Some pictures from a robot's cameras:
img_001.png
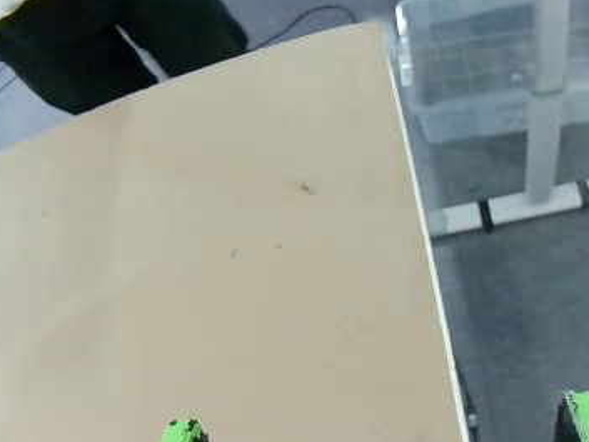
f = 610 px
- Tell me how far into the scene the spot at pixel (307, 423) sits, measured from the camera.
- approximately 330mm
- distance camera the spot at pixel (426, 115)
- approximately 1396mm
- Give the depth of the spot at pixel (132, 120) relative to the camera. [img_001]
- approximately 509mm
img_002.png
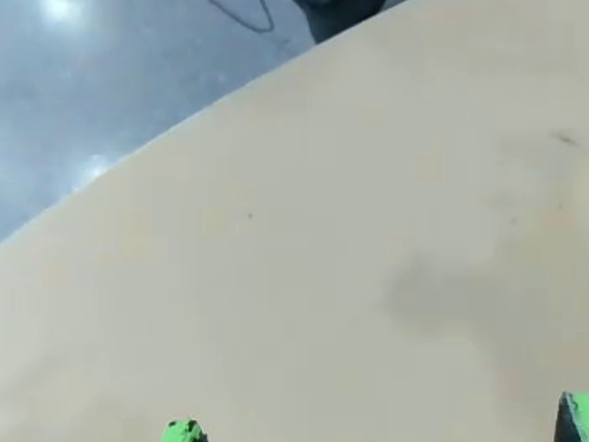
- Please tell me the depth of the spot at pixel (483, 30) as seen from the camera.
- approximately 399mm
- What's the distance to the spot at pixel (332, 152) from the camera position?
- approximately 433mm
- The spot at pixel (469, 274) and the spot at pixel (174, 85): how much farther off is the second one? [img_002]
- approximately 1214mm
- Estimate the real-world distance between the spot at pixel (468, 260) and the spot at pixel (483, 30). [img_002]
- approximately 163mm
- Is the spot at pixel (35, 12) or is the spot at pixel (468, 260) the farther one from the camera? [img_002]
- the spot at pixel (35, 12)
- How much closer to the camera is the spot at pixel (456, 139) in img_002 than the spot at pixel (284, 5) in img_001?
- 1559mm
